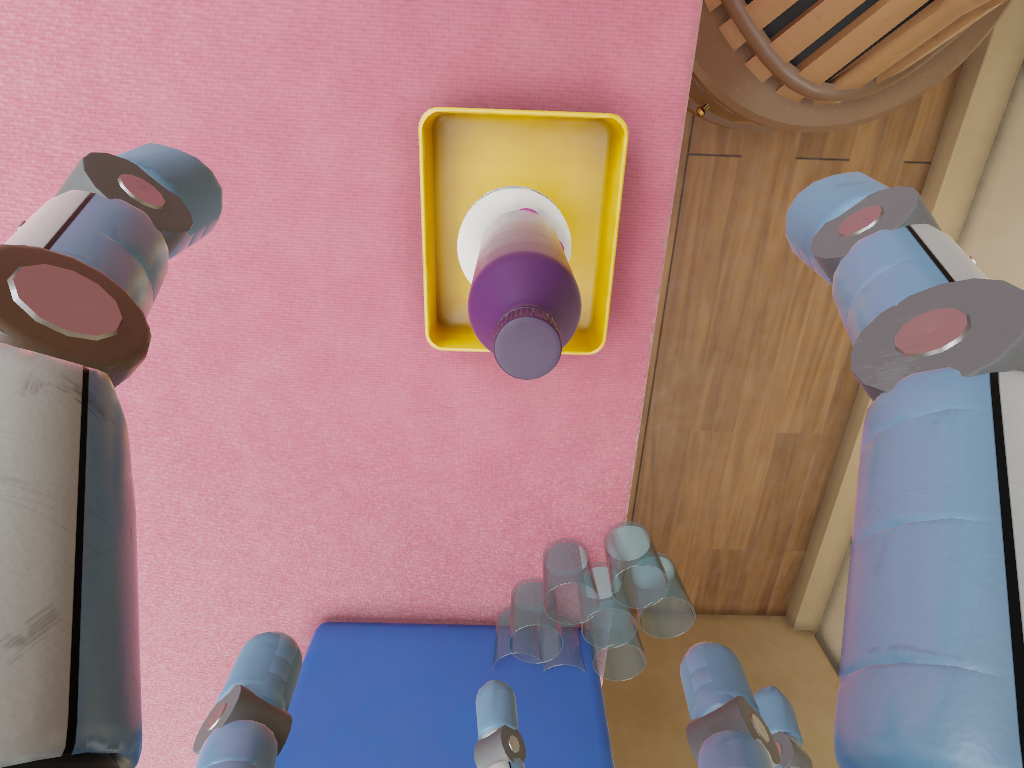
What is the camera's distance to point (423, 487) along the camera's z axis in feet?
2.359

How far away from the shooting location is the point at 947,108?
3.951ft

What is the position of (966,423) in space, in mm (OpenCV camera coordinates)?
(52, 4, 64)

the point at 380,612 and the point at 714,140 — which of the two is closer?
the point at 380,612

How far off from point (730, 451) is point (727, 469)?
5.9 cm

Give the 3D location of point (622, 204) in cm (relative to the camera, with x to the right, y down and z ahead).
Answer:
(11.2, -18.3, 57.4)

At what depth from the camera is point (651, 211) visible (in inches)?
22.71

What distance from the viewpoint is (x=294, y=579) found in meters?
0.783

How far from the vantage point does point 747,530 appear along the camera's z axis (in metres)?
1.678

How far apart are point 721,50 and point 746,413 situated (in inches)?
35.72

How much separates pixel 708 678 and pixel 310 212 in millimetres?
547

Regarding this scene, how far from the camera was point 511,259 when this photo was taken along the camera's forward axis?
0.316 metres

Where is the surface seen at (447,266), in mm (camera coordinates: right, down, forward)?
(-68, -124, 596)

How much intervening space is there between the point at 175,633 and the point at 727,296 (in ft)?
4.245

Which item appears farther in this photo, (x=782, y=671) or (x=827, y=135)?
(x=782, y=671)

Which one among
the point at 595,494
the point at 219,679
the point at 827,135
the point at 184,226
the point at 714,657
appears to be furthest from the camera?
the point at 827,135

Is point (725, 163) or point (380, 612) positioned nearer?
point (380, 612)

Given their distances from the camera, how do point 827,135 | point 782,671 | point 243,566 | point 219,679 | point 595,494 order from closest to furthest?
point 595,494, point 243,566, point 219,679, point 827,135, point 782,671

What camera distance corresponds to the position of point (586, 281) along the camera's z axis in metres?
0.603

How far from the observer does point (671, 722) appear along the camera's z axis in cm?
147.7

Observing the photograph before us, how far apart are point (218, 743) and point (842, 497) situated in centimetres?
172.9

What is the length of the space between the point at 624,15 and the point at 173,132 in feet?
1.437

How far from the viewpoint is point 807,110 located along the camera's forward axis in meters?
0.954
